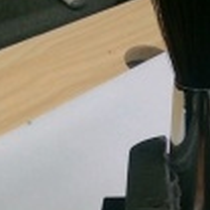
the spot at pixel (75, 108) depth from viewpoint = 13.1 in
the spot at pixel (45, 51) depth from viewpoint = 16.1 in
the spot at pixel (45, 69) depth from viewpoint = 15.4 in
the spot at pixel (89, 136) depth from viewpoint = 12.4 in
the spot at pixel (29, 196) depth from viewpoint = 10.7 in
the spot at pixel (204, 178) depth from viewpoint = 3.5 in
